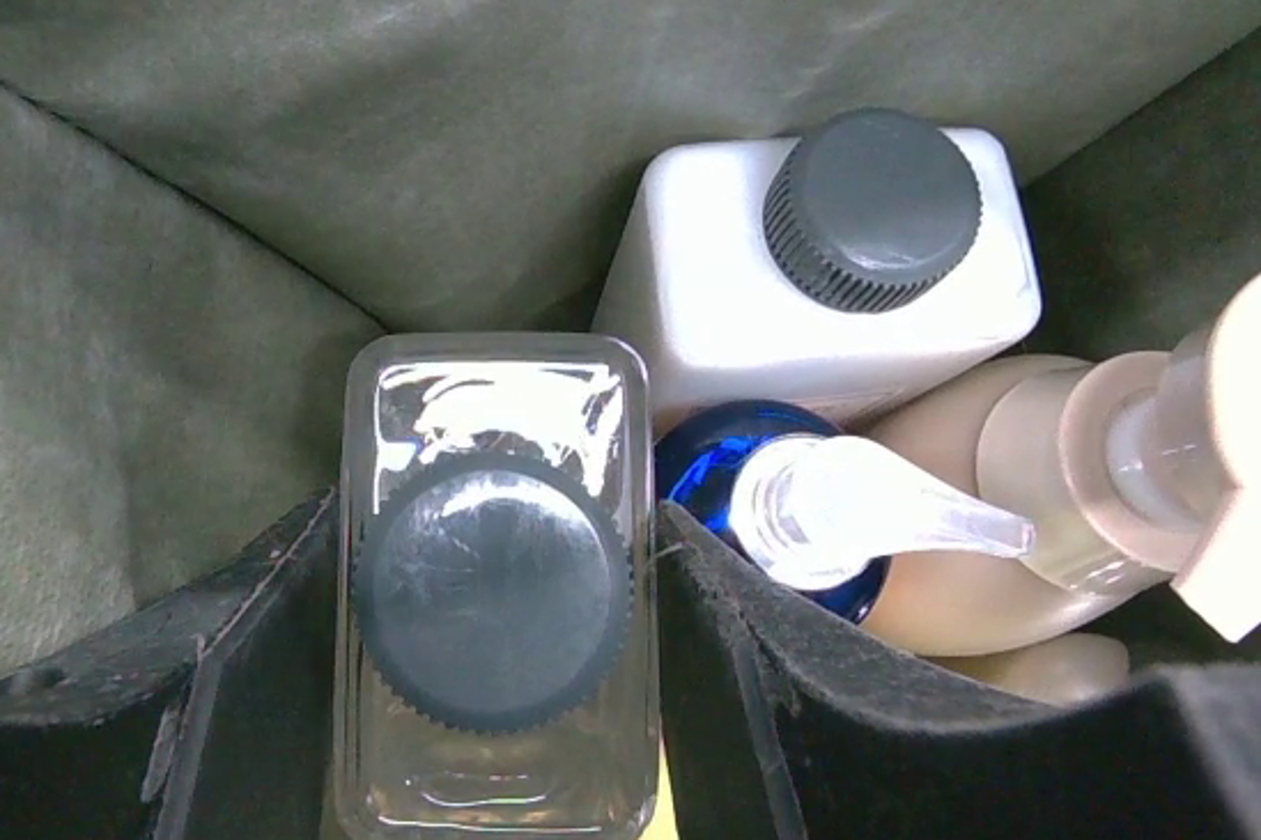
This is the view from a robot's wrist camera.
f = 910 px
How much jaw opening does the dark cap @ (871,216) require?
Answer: Somewhere near 3.6 cm.
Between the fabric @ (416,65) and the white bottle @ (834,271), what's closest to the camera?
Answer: Going with the fabric.
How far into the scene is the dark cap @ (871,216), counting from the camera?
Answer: Maybe 15.5 cm.
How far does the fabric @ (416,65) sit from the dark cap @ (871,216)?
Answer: The distance is about 8.2 cm.
